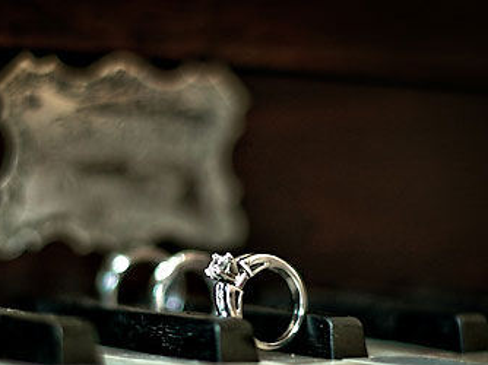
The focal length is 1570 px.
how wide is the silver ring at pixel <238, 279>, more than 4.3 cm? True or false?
False
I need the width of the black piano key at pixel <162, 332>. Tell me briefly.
0.9 cm, roughly.
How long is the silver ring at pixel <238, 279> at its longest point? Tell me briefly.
2.6 cm end to end.
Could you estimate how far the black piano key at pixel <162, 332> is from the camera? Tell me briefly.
It's about 36.9 cm away.
